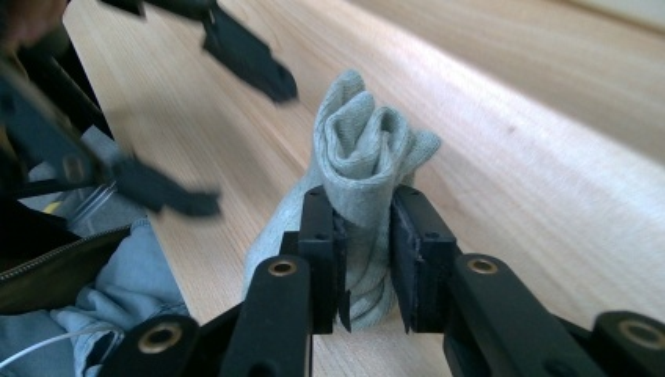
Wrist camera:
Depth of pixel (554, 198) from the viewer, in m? 0.120 m
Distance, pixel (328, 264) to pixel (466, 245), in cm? 7.4 cm
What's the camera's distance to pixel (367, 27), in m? 0.186 m
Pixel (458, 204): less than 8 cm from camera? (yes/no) no
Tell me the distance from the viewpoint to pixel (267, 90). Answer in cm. 13.5 cm
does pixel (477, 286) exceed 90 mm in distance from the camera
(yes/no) no
